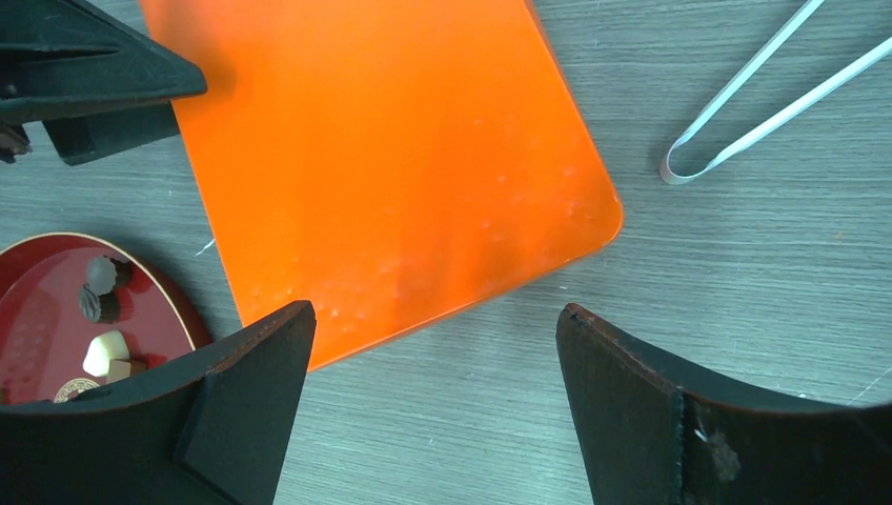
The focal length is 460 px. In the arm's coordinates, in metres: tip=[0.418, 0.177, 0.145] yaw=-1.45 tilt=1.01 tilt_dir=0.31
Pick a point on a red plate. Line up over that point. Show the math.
Red plate: at (47, 331)
Spot straight below the gripper: (497, 311)
Error right in the picture ≈ -0.378 m
Error up in the picture ≈ -0.018 m
Picture right, in the arm's axes = (cos(yaw), sin(yaw)) = (cos(-1.45), sin(-1.45)) = (0.121, -0.993)
Picture up, in the arm's axes = (-sin(yaw), cos(yaw)) = (0.993, 0.121)
Move = error right · picture right + error up · picture up = -0.378 · (0.121, -0.993) + (-0.018) · (0.993, 0.121) = (-0.064, 0.373) m
Target = tip + move = (0.418, 0.177) + (-0.064, 0.373) = (0.354, 0.550) m
Length of the move = √((-0.064)² + 0.373²) = 0.378 m
Lined up already (within 0.02 m)? 0.378 ≥ 0.02, so no
